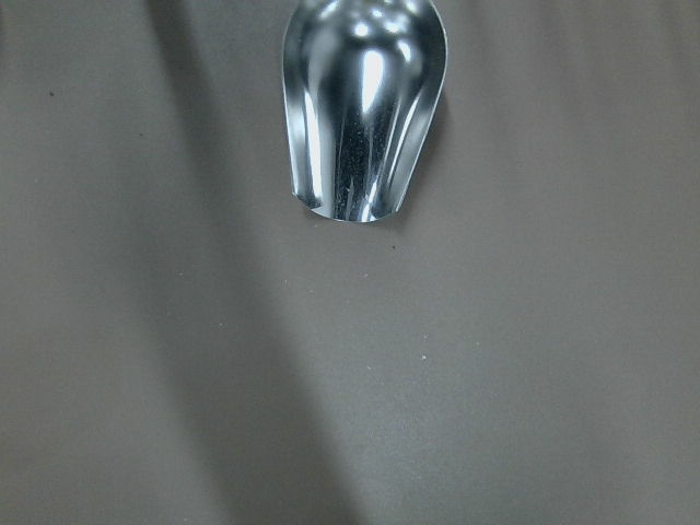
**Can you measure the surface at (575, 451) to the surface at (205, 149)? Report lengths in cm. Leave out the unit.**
33

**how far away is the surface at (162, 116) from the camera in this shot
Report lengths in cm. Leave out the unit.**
34

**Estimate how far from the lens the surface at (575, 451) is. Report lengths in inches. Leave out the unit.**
14

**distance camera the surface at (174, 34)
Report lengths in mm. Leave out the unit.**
334

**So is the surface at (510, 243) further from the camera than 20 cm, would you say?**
Yes

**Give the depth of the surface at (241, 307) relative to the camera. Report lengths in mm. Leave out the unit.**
349

